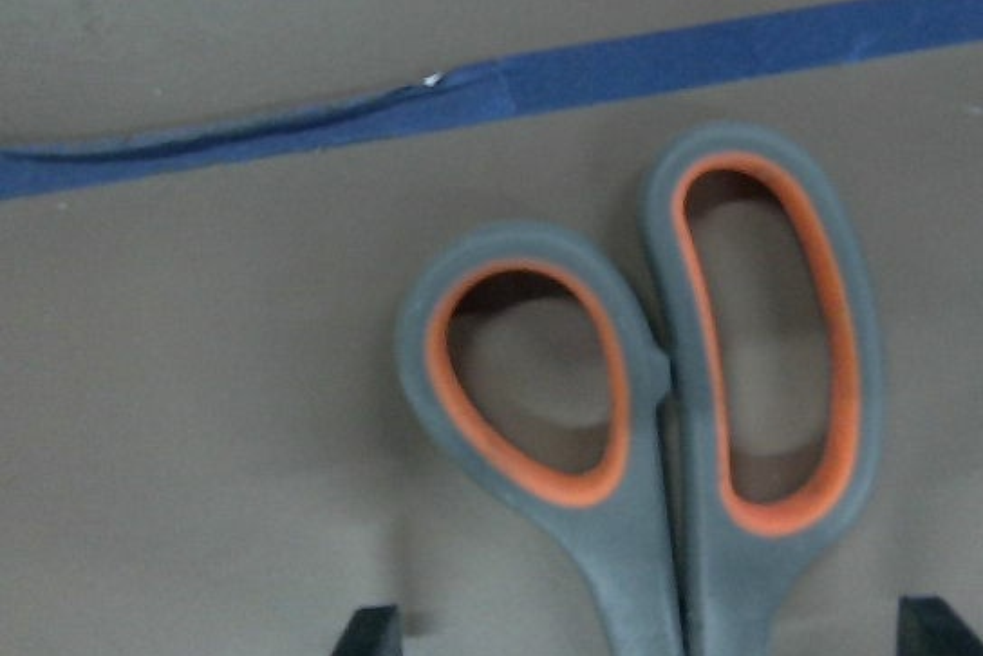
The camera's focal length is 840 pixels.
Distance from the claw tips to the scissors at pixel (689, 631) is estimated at 1.6 cm.
